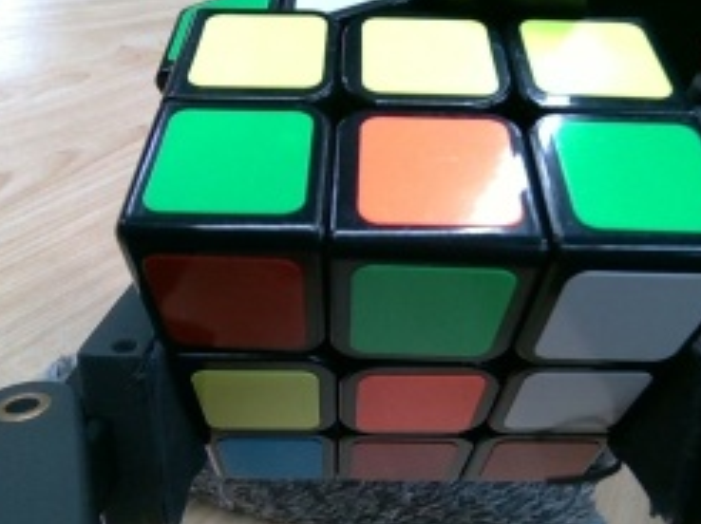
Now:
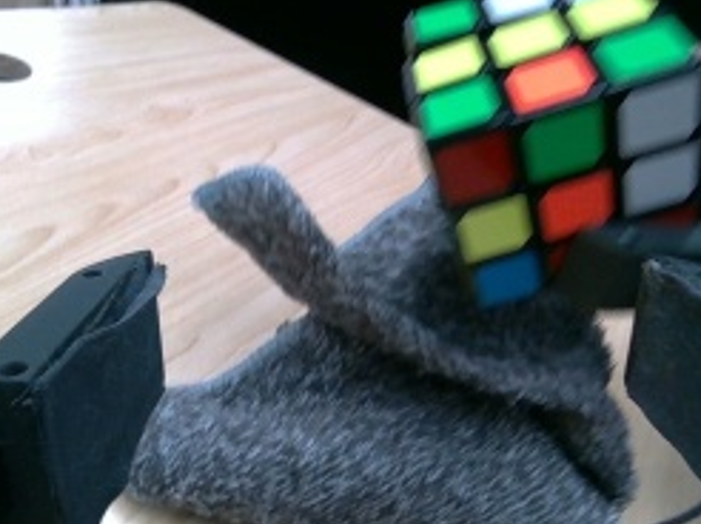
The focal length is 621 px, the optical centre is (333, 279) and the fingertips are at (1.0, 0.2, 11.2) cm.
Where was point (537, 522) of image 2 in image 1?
[505, 496]
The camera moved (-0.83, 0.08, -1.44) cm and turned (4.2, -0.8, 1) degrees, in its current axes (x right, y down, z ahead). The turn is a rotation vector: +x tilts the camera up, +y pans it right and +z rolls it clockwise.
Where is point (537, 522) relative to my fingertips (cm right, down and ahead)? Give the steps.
In image 1: (505, 496)
Lens distortion: small
Corrected for the turn = (505, 496) rotated by (-4.2, 0.8, -1) degrees = (524, 546)
Parallax in y = 546 - 522 = 24 px
Pixels from centre = 546 - 279 = 267 px
Depth = (focal length × move down - pixels from centre × move ahead) / parallax = (621 × 0.08 - 267 × (-1.44)) / 24 = (49.68 - (-384.48)) / 24 = 434.16 / 24 = 18.1 cm
Right of the camera = (x - centre x) × depth / focal length = (537 - 333) × 18.1 / 621 = 5.9 cm
Down from the camera = (y - centre y) × depth / focal length = (522 - 279) × 18.1 / 621 = 7.1 cm
Offset = (right, down, depth) - fingertips = (5.9, 7.1, 18.1) - (1.0, 0.2, 11.2) = (4.9, 6.9, 6.9) cm
Between the fingers? no
